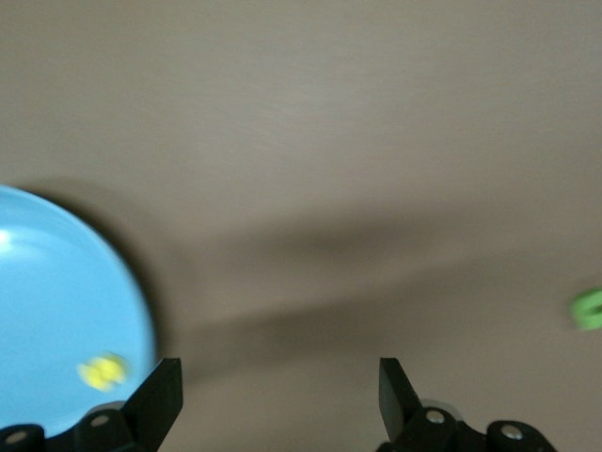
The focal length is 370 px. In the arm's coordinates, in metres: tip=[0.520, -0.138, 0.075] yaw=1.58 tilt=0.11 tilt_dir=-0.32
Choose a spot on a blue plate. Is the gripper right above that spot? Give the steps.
Blue plate: at (78, 339)
Where the gripper would land: (292, 299)
Gap right in the image ~ -0.147 m
Gap up in the image ~ -0.026 m
Image right, in the arm's axes = (cos(yaw), sin(yaw)) = (cos(1.58), sin(1.58)) = (-0.009, 1.000)
Image up, in the arm's axes = (-sin(yaw), cos(yaw)) = (-1.000, -0.009)
Move = gap right * image right + gap up * image up = -0.147 * (-0.009, 1.000) + (-0.026) * (-1.000, -0.009) = (0.027, -0.147) m
New position = tip + move = (0.520, -0.138) + (0.027, -0.147) = (0.547, -0.285) m
Distance to move = sqrt(0.027**2 + (-0.147)**2) = 0.149 m
Lined up (within 0.02 m)? 0.149 >= 0.02, so no
